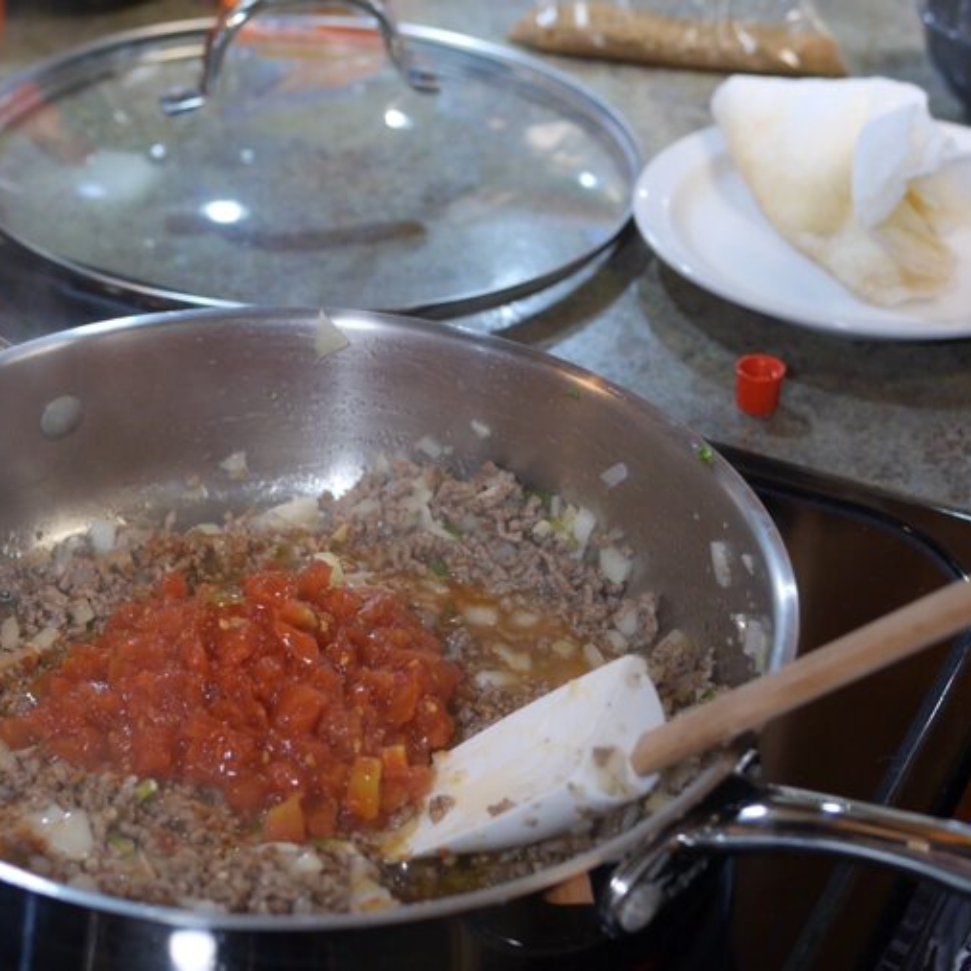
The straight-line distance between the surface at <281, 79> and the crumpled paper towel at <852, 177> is 295 millimeters.
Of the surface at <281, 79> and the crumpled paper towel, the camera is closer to the crumpled paper towel.
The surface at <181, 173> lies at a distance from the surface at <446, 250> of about 132 millimeters.
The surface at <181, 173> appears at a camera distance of 1074 millimeters.
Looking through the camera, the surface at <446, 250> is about 1020 millimeters away.
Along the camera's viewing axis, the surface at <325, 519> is 908 millimeters out.
